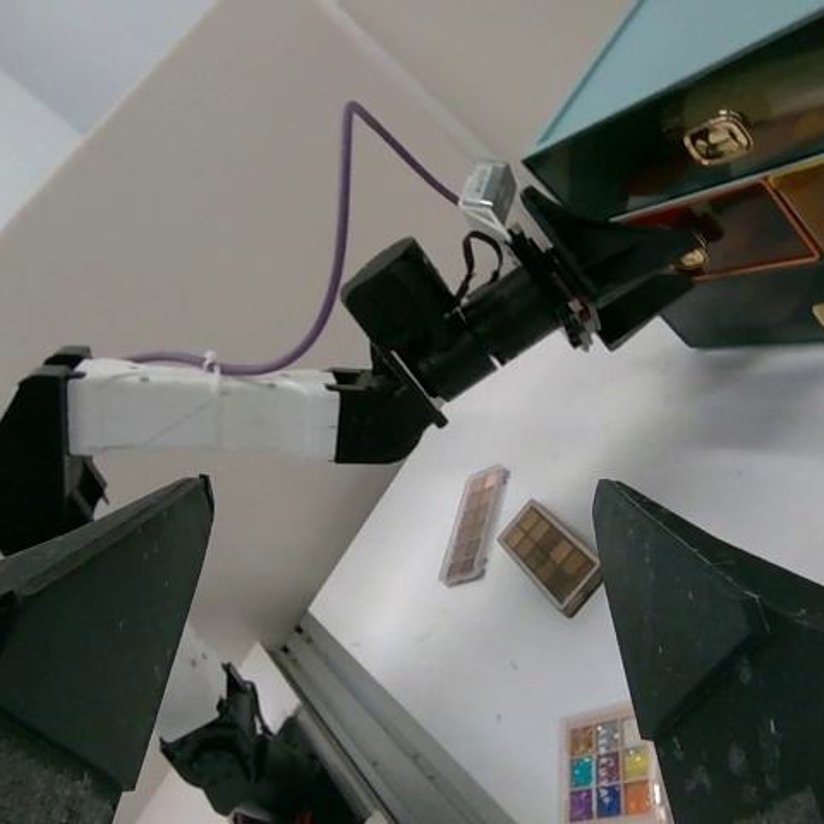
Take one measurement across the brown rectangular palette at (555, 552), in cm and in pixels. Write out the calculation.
Real span ≈ 5.0 cm
Edges: (532, 580), (571, 534)
Span in the image = sqrt((571 - 532)^2 + (580 - 534)^2) = 60 px
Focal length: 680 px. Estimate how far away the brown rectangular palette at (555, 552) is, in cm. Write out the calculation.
Depth = focal length * real span / span in the image = 680 * 5.0 / 60 = 56.7 cm
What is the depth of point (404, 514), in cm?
81.8
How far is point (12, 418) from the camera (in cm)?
41.6
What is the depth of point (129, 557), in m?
0.109
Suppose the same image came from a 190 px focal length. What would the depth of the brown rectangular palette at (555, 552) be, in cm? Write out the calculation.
Depth = focal length * real span / span in the image = 190 * 5.0 / 60 = 15.8 cm
